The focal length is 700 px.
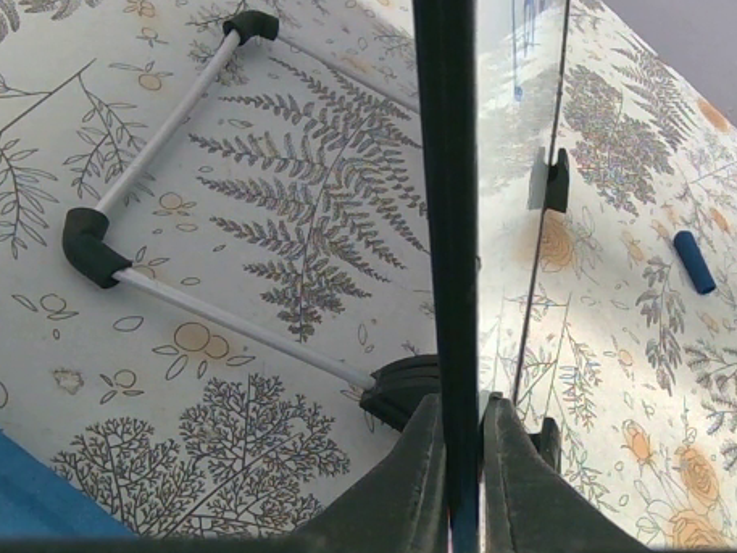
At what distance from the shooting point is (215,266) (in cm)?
24.0

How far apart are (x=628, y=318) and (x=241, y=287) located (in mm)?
206

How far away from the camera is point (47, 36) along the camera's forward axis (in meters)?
0.266

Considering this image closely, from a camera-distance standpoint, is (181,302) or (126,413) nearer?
(126,413)

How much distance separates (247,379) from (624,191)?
30.2 centimetres

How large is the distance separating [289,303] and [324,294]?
1.5cm

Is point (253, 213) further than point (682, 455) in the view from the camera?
No

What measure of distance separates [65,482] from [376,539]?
122 mm

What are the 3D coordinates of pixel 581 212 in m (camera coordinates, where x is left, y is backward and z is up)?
(-0.121, -0.385, 0.037)

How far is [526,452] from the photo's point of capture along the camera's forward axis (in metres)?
0.104

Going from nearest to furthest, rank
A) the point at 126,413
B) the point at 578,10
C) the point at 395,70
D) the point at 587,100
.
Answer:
1. the point at 126,413
2. the point at 395,70
3. the point at 587,100
4. the point at 578,10

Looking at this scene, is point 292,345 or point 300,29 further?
point 300,29

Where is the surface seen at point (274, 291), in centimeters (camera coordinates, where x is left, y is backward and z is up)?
(3.1, -24.6, -0.5)

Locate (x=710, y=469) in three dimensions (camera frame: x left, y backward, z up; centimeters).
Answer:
(-16.3, -30.5, -9.2)

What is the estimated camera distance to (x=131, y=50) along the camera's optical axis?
28.3 cm

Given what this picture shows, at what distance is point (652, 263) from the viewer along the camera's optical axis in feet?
1.288

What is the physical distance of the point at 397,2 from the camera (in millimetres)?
417

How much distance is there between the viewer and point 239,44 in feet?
1.031

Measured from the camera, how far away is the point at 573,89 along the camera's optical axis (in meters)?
0.480

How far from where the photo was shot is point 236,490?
0.197 metres

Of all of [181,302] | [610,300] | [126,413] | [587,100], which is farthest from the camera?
[587,100]

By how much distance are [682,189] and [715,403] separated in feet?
0.652

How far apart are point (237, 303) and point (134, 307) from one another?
32mm
